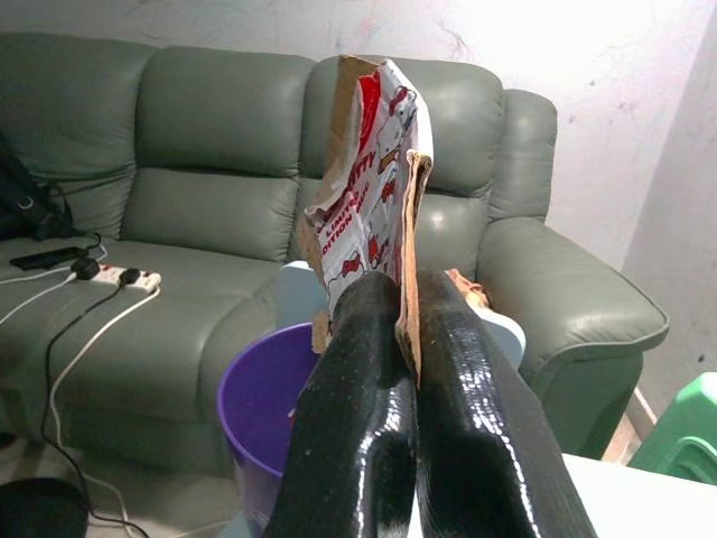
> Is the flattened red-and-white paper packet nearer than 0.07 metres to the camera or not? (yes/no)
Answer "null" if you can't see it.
no
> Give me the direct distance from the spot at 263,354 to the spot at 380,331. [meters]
Estimated: 0.533 metres.
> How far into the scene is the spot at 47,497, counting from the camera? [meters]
Looks like 0.937 metres.
